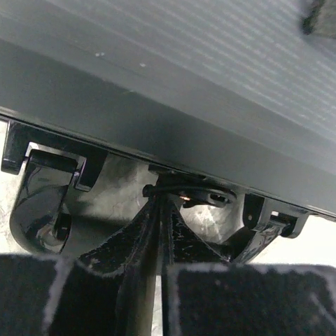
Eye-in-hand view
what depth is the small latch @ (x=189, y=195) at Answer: 13.4 centimetres.
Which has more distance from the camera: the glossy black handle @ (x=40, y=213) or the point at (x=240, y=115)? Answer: The glossy black handle @ (x=40, y=213).
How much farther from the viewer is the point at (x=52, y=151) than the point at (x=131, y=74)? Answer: 5.0 centimetres.
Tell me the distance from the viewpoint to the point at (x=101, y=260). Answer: 7.4 centimetres.
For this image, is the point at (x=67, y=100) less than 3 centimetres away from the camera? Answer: No.
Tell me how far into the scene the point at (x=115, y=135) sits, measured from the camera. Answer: 7.4 centimetres.
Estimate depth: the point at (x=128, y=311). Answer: 5.5 centimetres.
